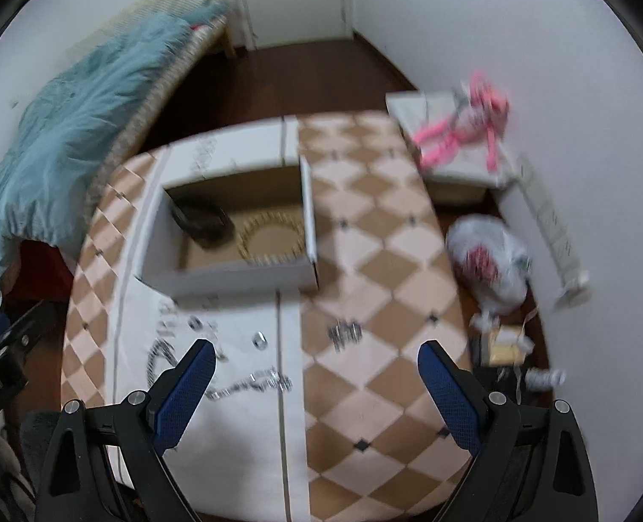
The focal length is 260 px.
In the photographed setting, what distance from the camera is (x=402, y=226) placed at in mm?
300

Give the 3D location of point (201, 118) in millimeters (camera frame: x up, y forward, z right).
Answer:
(801, 1194, -663)

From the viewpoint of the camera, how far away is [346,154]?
35.8cm

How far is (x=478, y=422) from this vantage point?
56 mm

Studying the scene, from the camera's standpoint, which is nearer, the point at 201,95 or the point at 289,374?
the point at 289,374

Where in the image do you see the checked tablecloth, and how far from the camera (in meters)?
[381,278], 0.274 meters

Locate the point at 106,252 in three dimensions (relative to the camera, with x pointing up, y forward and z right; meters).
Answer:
(0.017, 0.313, -0.342)

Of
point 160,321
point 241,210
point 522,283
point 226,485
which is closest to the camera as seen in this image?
point 226,485

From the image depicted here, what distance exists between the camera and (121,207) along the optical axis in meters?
0.352

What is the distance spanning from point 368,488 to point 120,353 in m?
0.328

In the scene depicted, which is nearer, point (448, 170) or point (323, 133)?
point (323, 133)

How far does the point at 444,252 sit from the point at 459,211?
635 millimetres

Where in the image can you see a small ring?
(259, 341)

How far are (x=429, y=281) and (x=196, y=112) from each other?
1571 millimetres

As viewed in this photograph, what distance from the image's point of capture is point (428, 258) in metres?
0.280

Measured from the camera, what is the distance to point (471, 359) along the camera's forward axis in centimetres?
60.5

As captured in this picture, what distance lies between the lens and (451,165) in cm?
67.1

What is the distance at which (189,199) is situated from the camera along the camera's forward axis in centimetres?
28.5

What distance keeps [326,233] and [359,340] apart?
0.126 m
